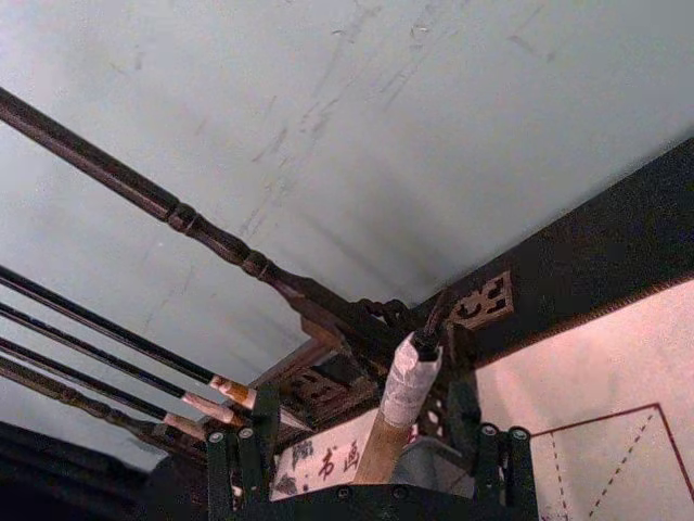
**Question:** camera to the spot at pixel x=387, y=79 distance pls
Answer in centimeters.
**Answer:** 25.3 cm

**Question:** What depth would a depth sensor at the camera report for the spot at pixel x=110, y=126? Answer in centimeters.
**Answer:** 30.5 cm

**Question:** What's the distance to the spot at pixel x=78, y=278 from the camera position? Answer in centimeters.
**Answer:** 44.8 cm

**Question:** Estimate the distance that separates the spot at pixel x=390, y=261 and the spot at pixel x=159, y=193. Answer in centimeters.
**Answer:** 20.9 cm

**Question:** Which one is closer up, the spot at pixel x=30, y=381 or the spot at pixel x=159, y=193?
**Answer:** the spot at pixel x=159, y=193

